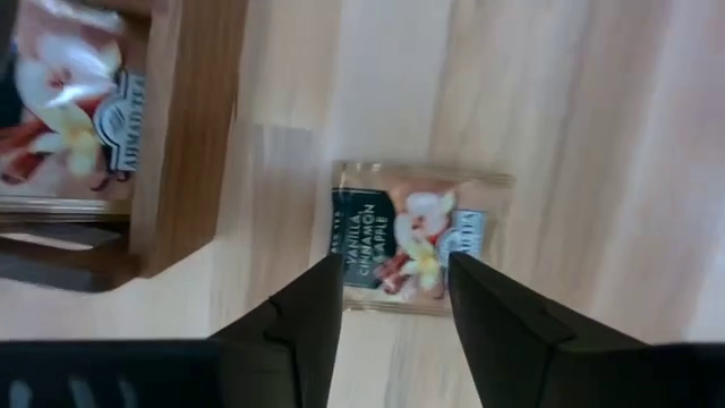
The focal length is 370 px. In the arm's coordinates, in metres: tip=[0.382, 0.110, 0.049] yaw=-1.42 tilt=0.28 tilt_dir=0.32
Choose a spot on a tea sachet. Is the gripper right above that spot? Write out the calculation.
Tea sachet: pixel (414, 231)
Going straight down, the gripper lands at: (394, 243)
Error right in the image: about 0.009 m
Error up in the image: about 0.006 m
Image right, in the arm's axes = (cos(yaw), sin(yaw)) = (cos(-1.42), sin(-1.42)) = (0.150, -0.989)
Image up, in the arm's axes = (-sin(yaw), cos(yaw)) = (0.989, 0.150)
Move = error right * image right + error up * image up = 0.009 * (0.150, -0.989) + 0.006 * (0.989, 0.150) = (0.007, -0.008) m
Target = tip + move = (0.382, 0.110) + (0.007, -0.008) = (0.389, 0.102) m
Distance to move = sqrt(0.007^2 + (-0.008)^2) = 0.011 m
Lined up (within 0.02 m)? 0.011 < 0.02, so yes
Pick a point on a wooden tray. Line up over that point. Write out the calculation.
Wooden tray: pixel (188, 135)
Going straight down, the gripper lands at: (394, 243)
Error right in the image: about -0.071 m
Error up in the image: about 0.043 m
Image right, in the arm's axes = (cos(yaw), sin(yaw)) = (cos(-1.42), sin(-1.42)) = (0.150, -0.989)
Image up, in the arm's axes = (-sin(yaw), cos(yaw)) = (0.989, 0.150)
Move = error right * image right + error up * image up = -0.071 * (0.150, -0.989) + 0.043 * (0.989, 0.150) = (0.032, 0.077) m
Target = tip + move = (0.382, 0.110) + (0.032, 0.077) = (0.414, 0.187) m
Distance to move = sqrt(0.032^2 + 0.077^2) = 0.083 m
Already lined up (within 0.02 m)? 0.083 >= 0.02, so no
